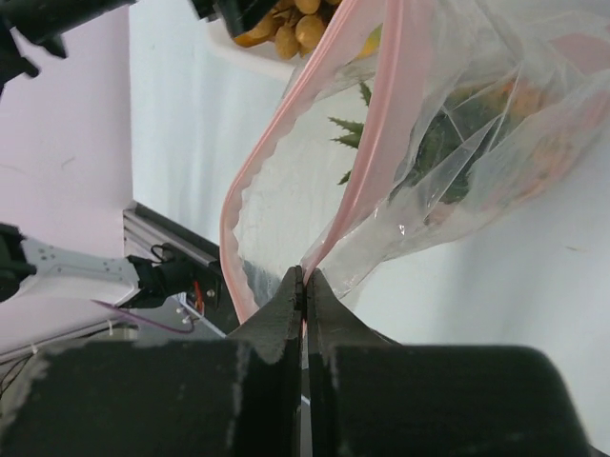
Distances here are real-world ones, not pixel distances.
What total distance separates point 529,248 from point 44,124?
86.7 cm

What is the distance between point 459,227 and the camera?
35.3 centimetres

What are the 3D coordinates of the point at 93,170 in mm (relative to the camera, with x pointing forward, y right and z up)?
(841, -480, 119)

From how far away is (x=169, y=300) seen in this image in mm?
805

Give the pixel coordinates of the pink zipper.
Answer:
(381, 143)

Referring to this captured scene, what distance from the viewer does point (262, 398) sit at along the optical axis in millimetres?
45

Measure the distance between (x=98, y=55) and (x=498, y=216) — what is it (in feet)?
2.718

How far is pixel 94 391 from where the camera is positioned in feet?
0.102

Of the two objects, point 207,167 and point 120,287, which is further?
point 207,167

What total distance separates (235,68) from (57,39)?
31.3 centimetres

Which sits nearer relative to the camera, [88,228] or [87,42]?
[87,42]

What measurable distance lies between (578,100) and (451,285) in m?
0.196

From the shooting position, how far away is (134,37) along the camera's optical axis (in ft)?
2.467

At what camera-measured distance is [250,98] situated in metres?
0.542

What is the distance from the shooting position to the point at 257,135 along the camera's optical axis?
0.542 meters

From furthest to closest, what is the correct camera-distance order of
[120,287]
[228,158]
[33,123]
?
[33,123] → [228,158] → [120,287]

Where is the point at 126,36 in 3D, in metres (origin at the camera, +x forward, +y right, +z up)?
(0.803, -0.387, 0.404)

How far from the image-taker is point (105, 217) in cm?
89.2
